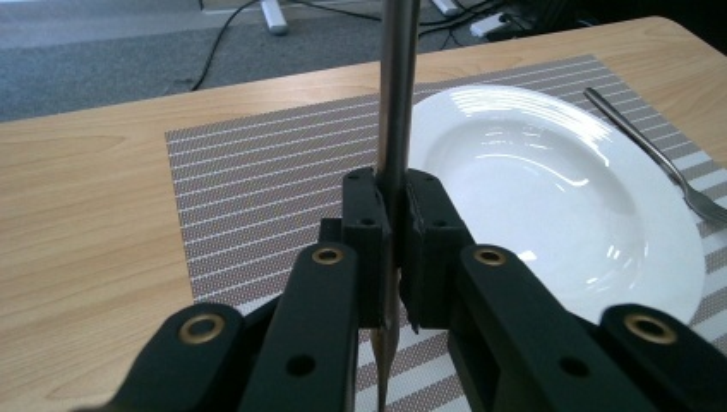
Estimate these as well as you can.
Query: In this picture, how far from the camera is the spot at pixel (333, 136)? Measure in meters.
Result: About 0.300 meters from the camera.
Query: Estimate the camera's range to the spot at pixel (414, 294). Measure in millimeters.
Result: It's 86 millimeters away.
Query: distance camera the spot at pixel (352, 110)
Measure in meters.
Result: About 0.319 meters.
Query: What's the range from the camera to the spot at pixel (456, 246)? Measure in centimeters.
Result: Maybe 8.0 centimeters.
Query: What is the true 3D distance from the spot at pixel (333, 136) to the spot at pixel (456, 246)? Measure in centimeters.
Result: Looks like 23.3 centimeters.
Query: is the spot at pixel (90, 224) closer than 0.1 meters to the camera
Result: no
